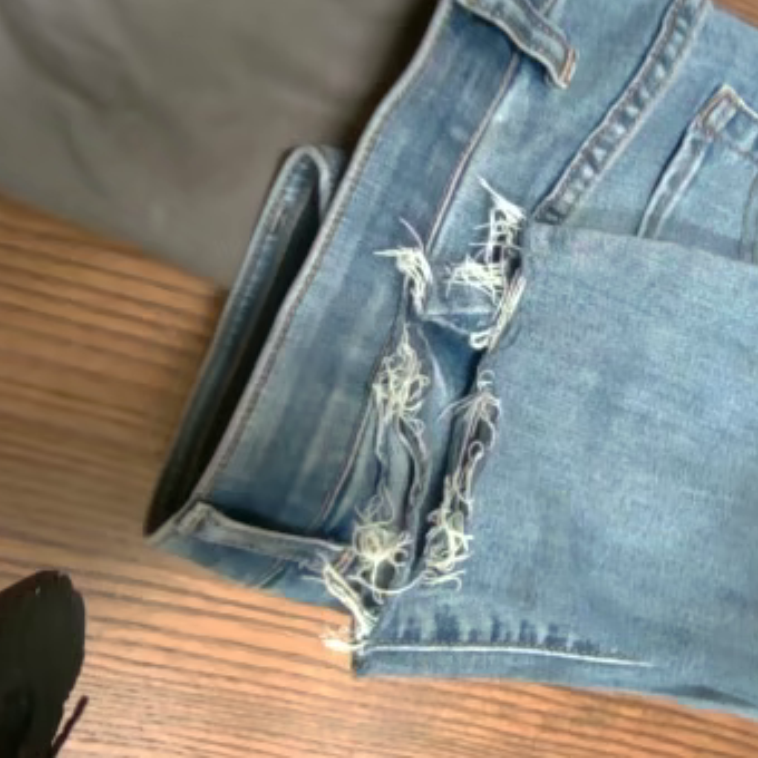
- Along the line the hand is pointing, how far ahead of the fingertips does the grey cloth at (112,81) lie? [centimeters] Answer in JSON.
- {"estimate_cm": 16.1}
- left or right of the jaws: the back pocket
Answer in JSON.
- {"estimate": "right"}
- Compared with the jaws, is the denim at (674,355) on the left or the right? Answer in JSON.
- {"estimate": "right"}
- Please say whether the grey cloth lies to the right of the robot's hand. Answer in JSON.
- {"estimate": false}
